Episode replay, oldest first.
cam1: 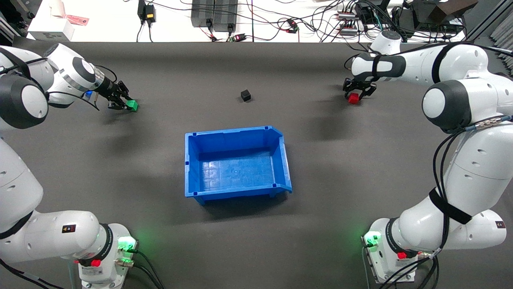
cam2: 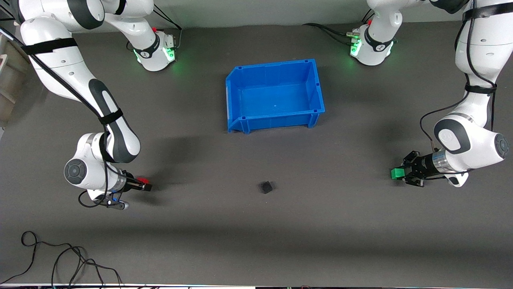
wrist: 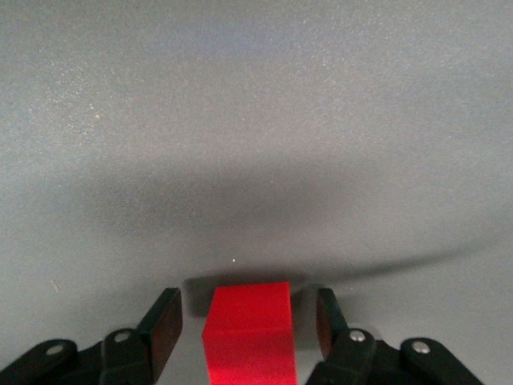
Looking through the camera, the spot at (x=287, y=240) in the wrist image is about 5.8 inches away.
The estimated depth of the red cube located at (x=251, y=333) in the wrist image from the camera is 4.8 inches.
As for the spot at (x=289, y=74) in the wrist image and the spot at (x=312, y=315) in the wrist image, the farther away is the spot at (x=312, y=315) in the wrist image.
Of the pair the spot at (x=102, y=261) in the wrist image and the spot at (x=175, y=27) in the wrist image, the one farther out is the spot at (x=102, y=261) in the wrist image.
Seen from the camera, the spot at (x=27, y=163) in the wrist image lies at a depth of 5.7 inches.
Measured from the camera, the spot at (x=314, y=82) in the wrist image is 5.2 inches away.
